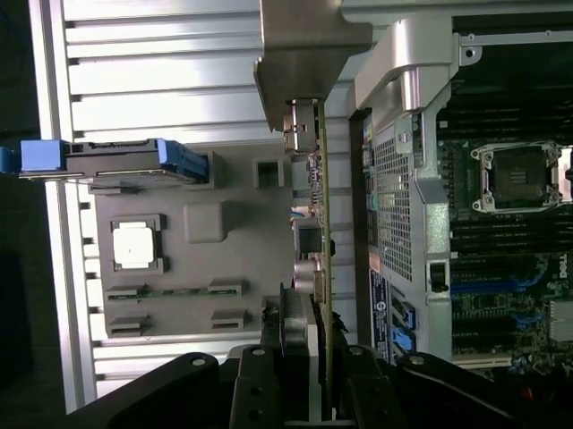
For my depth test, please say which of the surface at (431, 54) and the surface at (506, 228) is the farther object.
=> The surface at (506, 228), I'd say.
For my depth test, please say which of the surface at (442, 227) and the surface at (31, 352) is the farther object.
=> The surface at (31, 352), I'd say.
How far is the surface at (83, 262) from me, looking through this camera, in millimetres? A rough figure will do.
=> Maybe 400 mm.
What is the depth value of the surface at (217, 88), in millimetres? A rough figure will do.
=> It's 390 mm away.
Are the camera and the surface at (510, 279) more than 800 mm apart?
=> No.
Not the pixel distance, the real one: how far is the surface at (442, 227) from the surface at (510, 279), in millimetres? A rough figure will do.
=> I'd say 218 mm.
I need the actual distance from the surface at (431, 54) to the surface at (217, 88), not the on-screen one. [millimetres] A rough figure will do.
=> My estimate is 241 mm.
